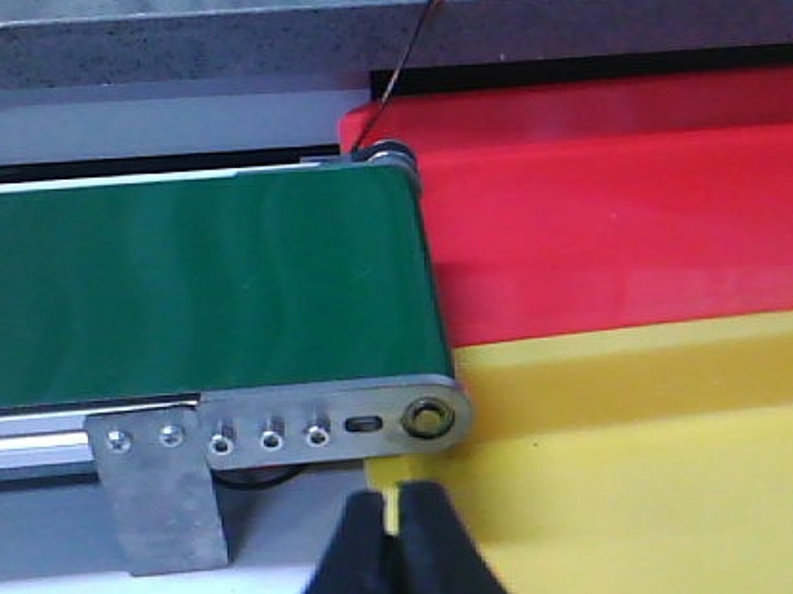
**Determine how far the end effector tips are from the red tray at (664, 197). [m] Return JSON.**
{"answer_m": 0.434}

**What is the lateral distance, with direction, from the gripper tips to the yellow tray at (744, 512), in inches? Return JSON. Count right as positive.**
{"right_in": 4.6}

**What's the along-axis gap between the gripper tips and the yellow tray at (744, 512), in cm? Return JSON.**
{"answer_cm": 17.7}

